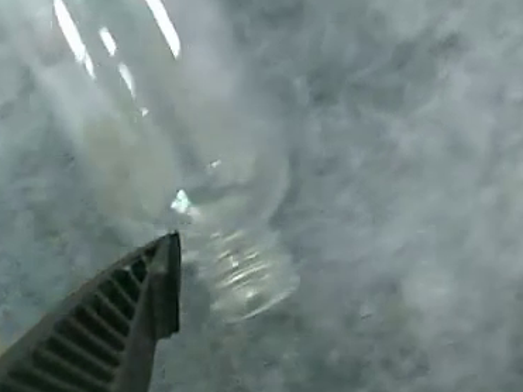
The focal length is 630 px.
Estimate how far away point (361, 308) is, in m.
0.155
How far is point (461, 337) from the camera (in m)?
0.155
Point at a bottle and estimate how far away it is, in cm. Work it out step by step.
Position in the image: (127, 50)
Endpoints: (49, 102), (220, 15)
Size in the image = √((220 - 49)² + (102 - 15)²) = 192 px
Real size ≈ 4.7 cm
Depth = focal length · real size / size in the image = 630 · 4.7 / 192 = 15.4 cm
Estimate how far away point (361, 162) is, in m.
0.156
